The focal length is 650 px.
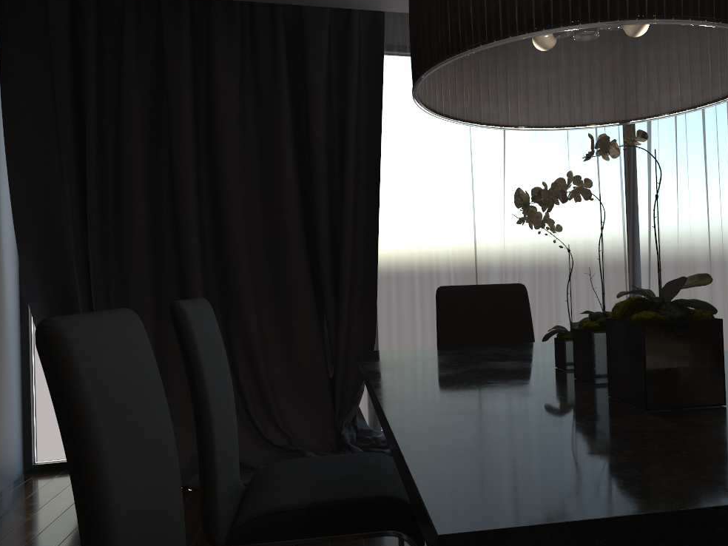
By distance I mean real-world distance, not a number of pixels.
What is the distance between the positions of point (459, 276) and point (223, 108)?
1.74 meters

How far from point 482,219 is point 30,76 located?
267 centimetres

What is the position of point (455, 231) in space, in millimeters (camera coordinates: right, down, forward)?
(591, -270, 4169)

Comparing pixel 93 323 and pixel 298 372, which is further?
pixel 298 372

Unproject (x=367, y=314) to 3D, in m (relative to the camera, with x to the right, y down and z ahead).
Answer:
(0.02, 0.25, 3.93)

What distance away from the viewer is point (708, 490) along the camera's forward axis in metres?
0.66

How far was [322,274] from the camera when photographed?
12.7ft

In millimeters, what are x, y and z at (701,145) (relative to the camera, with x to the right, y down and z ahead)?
(2414, -916, 4413)

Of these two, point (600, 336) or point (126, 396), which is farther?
point (600, 336)

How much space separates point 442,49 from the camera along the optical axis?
1.24m

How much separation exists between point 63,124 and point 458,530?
3.58m

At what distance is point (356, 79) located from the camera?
12.6 feet

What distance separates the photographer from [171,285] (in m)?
3.72

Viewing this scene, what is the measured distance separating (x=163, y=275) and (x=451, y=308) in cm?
187

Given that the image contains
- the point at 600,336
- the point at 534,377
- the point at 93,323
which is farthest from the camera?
the point at 534,377

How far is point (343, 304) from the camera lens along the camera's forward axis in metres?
3.85

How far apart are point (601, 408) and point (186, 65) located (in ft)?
10.6

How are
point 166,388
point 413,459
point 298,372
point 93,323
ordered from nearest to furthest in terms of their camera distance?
point 413,459 → point 93,323 → point 166,388 → point 298,372

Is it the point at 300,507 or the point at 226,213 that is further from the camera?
the point at 226,213

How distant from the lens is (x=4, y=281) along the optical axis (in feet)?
11.9

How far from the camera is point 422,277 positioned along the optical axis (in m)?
4.15

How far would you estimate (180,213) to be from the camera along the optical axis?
3.63 m

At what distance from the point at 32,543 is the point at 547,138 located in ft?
11.6
